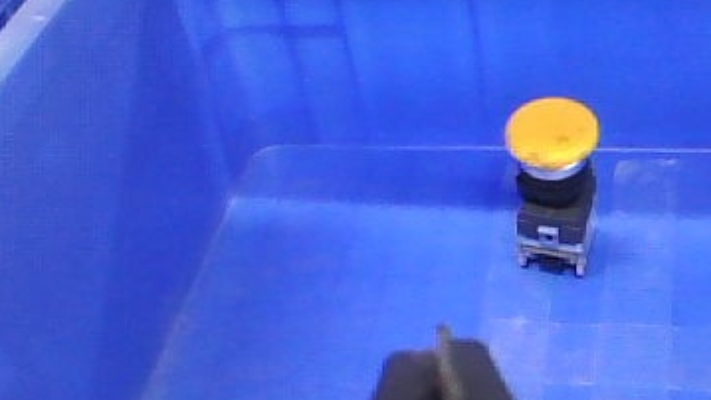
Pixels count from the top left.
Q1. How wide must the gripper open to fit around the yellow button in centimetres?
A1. 3.8cm

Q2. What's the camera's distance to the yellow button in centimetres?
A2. 39.7cm

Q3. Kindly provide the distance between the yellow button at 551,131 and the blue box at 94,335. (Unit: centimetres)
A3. 19.8cm

